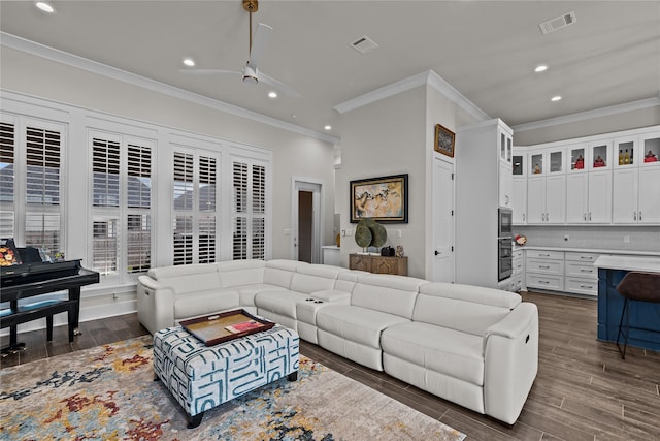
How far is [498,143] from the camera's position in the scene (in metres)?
4.72

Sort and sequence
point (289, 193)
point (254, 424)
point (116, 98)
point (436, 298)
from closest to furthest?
point (254, 424), point (436, 298), point (116, 98), point (289, 193)

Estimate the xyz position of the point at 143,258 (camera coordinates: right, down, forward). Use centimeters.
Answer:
(-272, 56, 462)

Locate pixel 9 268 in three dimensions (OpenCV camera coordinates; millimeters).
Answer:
(-3057, 453, 3018)

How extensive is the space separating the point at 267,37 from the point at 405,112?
100 inches

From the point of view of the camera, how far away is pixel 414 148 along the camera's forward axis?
4496mm

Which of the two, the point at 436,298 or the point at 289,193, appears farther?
the point at 289,193

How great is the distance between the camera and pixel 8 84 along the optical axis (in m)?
3.58

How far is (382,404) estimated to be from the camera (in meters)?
2.27

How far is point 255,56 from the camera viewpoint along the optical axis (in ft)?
9.22

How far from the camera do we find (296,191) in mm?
6652

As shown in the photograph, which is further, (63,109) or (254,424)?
(63,109)

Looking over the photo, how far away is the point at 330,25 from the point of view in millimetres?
3283

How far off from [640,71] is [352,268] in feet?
15.4

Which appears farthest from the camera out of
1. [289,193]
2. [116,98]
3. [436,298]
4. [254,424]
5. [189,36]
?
[289,193]

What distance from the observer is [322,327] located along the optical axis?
10.5ft

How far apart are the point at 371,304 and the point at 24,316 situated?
341cm

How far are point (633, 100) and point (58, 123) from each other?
846 cm

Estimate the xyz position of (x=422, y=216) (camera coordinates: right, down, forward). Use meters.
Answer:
(1.29, -0.06, 4.41)

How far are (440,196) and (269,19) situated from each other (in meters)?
3.19

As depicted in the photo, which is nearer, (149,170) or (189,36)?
(189,36)

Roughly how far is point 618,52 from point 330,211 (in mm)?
5245

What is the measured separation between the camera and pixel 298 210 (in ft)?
23.5
